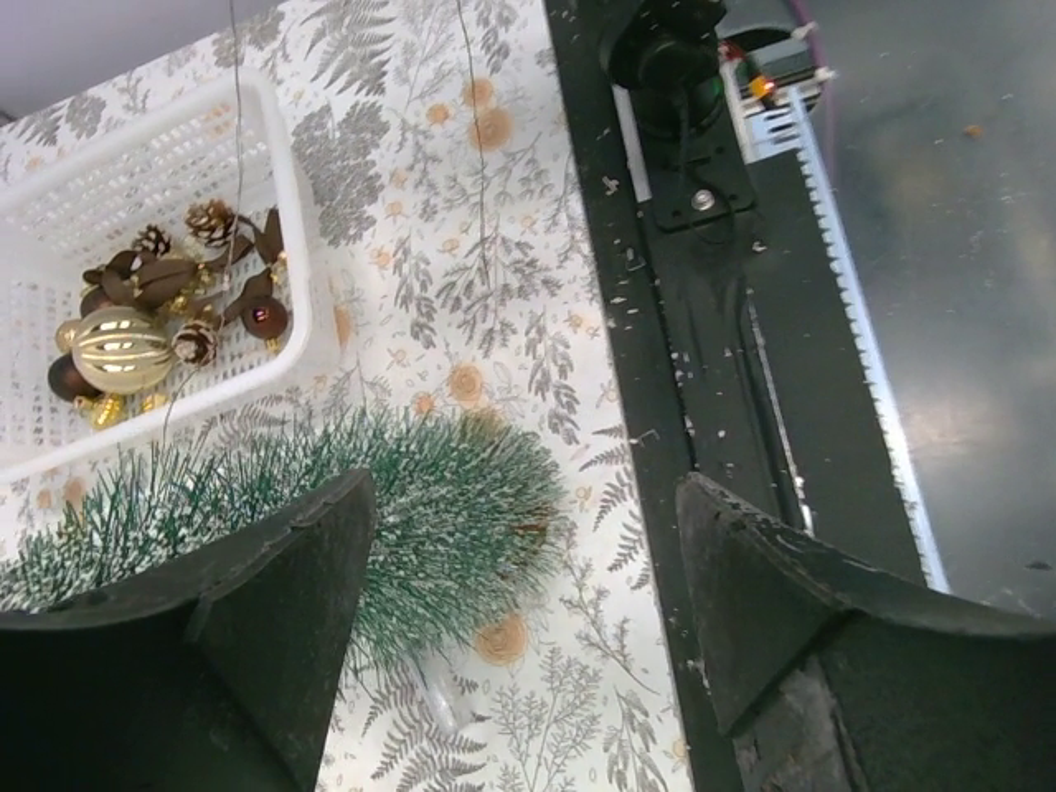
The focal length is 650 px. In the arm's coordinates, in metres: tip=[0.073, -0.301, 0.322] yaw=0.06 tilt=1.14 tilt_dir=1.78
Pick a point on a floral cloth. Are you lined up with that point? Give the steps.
Floral cloth: pixel (467, 289)
Spot straight below the gripper: (663, 540)
Offset right in the picture ≈ -0.146 m
Offset up in the picture ≈ 0.197 m
Picture right, in the arm's axes = (cos(yaw), sin(yaw)) = (cos(0.06), sin(0.06)) = (0.998, 0.060)
Picture up, in the arm's axes = (-sin(yaw), cos(yaw)) = (-0.060, 0.998)
Move = offset right · picture right + offset up · picture up = -0.146 · (0.998, 0.060) + 0.197 · (-0.060, 0.998) = (-0.158, 0.188) m
Target = tip + move = (0.073, -0.301) + (-0.158, 0.188) = (-0.085, -0.113) m
Length of the move = √((-0.158)² + 0.188²) = 0.246 m
Lined up (within 0.02 m)? 0.246 ≥ 0.02, so no
